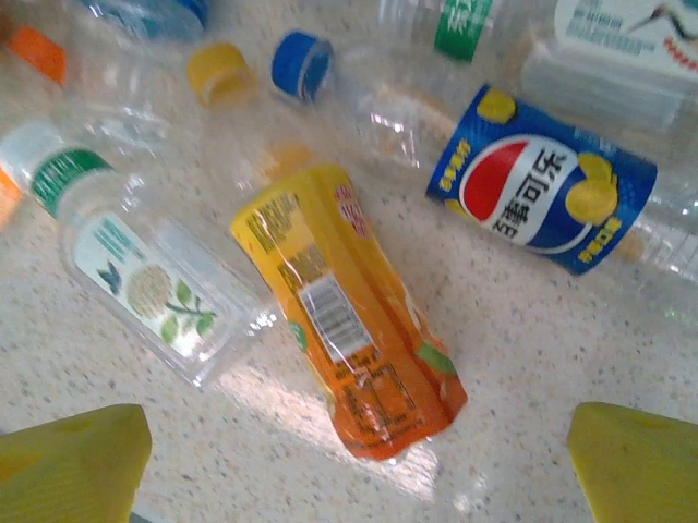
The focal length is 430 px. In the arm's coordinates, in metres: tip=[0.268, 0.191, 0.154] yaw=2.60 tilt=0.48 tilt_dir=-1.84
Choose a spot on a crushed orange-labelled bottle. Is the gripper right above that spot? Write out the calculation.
Crushed orange-labelled bottle: at (349, 328)
Where the gripper would land: (384, 351)
Offset right in the picture ≈ -0.014 m
Offset up in the picture ≈ 0.009 m
Picture right, in the arm's axes = (cos(yaw), sin(yaw)) = (cos(2.60), sin(2.60)) = (-0.857, 0.516)
Picture up, in the arm's axes = (-sin(yaw), cos(yaw)) = (-0.516, -0.857)
Move = offset right × picture right + offset up × picture up = -0.014 × (-0.857, 0.516) + 0.009 × (-0.516, -0.857) = (0.007, -0.015) m
Goal = tip + move = (0.268, 0.191) + (0.007, -0.015) = (0.275, 0.176) m
Length of the move = √(0.007² + (-0.015)²) = 0.017 m
Lined up (within 0.02 m)? 0.017 < 0.02, so yes
